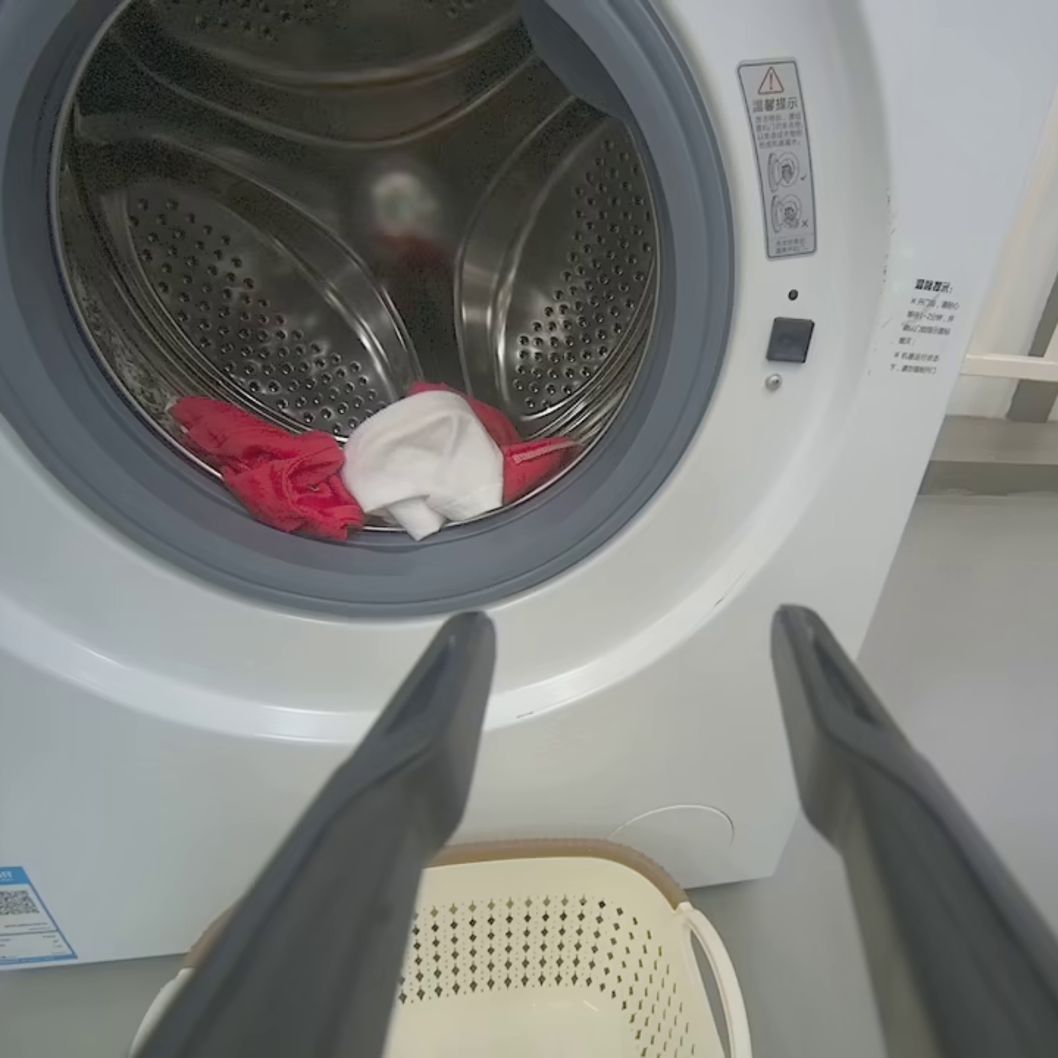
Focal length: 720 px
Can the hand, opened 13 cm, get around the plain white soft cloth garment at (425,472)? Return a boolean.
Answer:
true
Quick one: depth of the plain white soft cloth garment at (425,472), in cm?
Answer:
The depth is 42.9 cm.
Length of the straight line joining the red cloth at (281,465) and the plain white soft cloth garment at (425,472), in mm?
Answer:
Around 79 mm, point to point.
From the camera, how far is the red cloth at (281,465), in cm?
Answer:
The red cloth at (281,465) sits about 39.9 cm away.
